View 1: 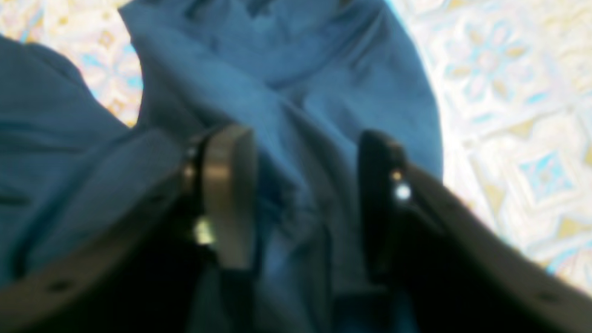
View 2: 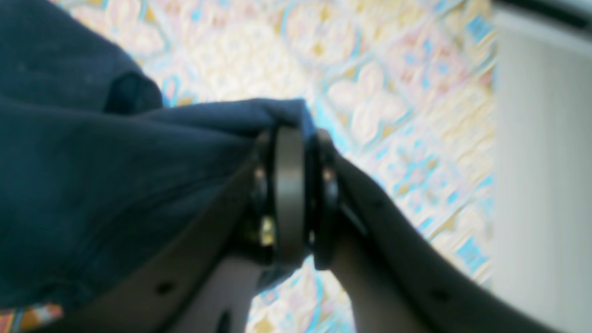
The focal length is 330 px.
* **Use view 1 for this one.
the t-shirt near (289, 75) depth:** 20.8cm
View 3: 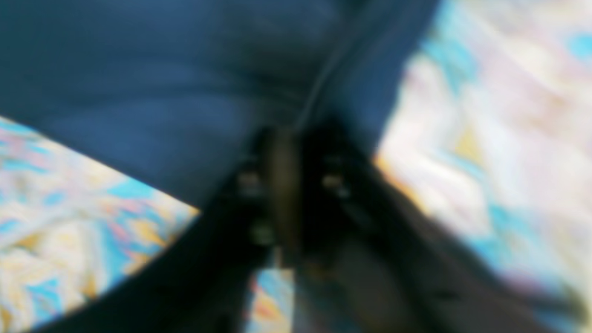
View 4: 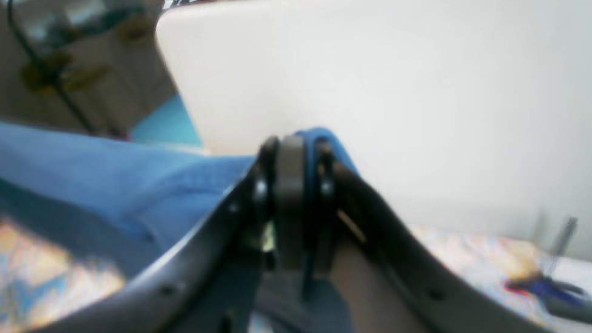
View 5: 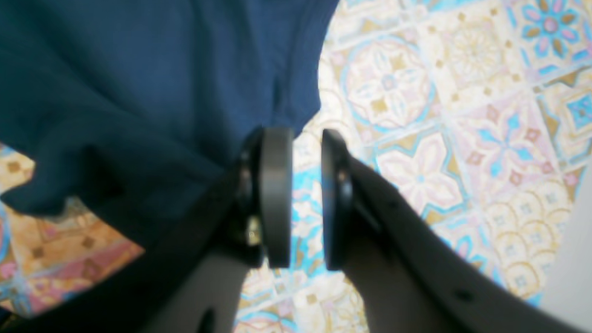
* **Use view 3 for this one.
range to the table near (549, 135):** 9.9cm
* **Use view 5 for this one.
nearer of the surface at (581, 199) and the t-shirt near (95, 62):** the t-shirt near (95, 62)
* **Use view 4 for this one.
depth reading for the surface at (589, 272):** 52.9cm
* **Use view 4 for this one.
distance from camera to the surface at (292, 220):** 9.5cm
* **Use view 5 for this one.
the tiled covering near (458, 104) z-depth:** 29.7cm
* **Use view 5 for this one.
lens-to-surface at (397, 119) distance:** 28.8cm
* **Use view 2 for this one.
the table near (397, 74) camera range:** 35.2cm
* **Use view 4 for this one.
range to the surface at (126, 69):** 243.7cm
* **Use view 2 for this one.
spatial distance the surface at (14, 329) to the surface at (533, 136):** 49.4cm
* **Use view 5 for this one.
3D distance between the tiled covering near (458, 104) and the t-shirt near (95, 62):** 30.4cm
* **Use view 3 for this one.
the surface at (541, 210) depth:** 9.9cm
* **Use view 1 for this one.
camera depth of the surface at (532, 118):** 22.4cm
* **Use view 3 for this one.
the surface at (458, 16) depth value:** 11.0cm
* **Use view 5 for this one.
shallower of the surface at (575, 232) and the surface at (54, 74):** the surface at (54, 74)
